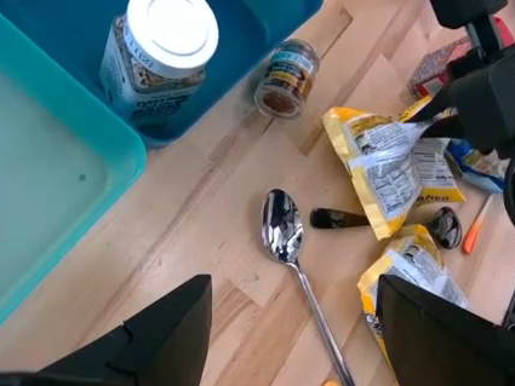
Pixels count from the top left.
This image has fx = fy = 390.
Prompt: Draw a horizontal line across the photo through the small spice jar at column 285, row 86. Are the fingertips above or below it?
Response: Below.

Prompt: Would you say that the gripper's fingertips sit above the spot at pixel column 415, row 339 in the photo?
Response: Yes.

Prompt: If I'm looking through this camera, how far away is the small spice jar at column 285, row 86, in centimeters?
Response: About 30.2cm.

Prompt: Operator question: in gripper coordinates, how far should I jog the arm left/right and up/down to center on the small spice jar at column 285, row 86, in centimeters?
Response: 0.7cm right; 5.0cm up.

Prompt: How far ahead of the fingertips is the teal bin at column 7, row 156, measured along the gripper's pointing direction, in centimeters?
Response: About 14.7cm.

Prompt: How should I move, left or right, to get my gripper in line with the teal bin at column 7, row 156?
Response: Left.

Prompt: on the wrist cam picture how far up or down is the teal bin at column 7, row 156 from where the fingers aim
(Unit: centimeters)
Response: 1.0cm up.

